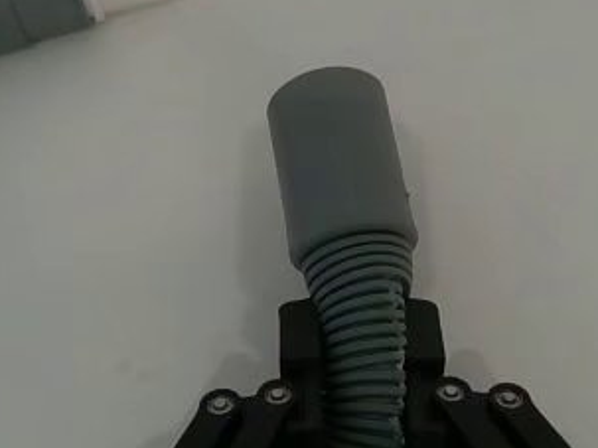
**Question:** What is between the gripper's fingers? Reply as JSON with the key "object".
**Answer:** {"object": "ribbed grey hose"}

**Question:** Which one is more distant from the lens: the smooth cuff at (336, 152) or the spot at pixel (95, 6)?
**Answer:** Of the smooth cuff at (336, 152) and the spot at pixel (95, 6), the camera is farther from the spot at pixel (95, 6).

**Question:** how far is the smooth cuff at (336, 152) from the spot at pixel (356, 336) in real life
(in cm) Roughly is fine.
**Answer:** From the spot at pixel (356, 336) to the smooth cuff at (336, 152) it is 4 centimetres.

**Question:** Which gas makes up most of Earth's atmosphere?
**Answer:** Nitrogen

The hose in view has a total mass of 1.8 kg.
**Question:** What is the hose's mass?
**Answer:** The hose's mass is 1.8 kg.

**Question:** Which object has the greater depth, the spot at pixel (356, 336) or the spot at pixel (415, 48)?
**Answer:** When the spot at pixel (356, 336) and the spot at pixel (415, 48) are compared by camera distance, the farther is the spot at pixel (415, 48).

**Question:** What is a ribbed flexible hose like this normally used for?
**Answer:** It is normally used to carry air or water, for example as a vacuum or drain hose.

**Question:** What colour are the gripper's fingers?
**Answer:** The gripper's fingers are black.

